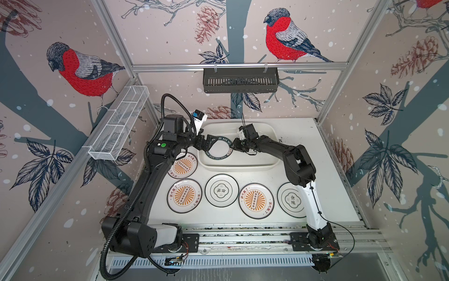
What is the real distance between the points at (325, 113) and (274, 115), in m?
0.35
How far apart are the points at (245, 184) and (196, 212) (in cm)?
28.4
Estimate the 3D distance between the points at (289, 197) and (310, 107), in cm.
65.7
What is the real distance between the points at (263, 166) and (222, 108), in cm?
52.2
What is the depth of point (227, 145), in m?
1.08
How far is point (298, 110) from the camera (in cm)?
121.5
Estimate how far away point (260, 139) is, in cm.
81.4
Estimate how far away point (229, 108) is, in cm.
120.5
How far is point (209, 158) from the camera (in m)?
1.02
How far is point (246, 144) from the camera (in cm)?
90.9
